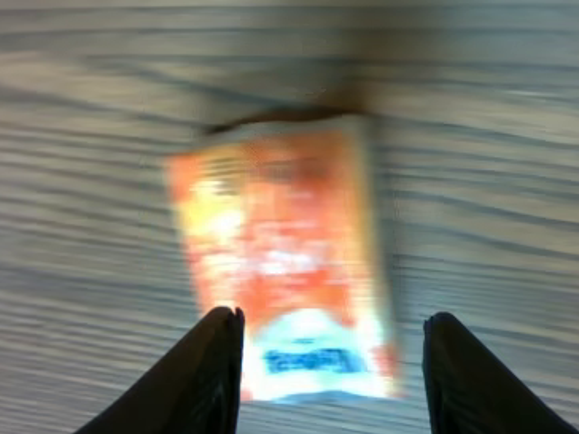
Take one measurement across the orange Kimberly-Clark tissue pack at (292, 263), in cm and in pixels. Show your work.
Real size ≈ 4.9 cm
Opposite edges: (193, 277), (380, 252)
Size in pixels = √((380 - 193)² + (277 - 252)²) = 189 px
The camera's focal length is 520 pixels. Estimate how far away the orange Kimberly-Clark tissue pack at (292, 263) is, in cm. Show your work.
Distance = focal length × real size / size in pixels = 520 × 4.9 / 189 = 13.5 cm
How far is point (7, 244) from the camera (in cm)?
17.0
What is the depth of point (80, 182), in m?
0.162
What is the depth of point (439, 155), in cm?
14.8
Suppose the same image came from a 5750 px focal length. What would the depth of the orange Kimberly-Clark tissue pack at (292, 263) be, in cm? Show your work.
Distance = focal length × real size / size in pixels = 5750 × 4.9 / 189 = 149.1 cm
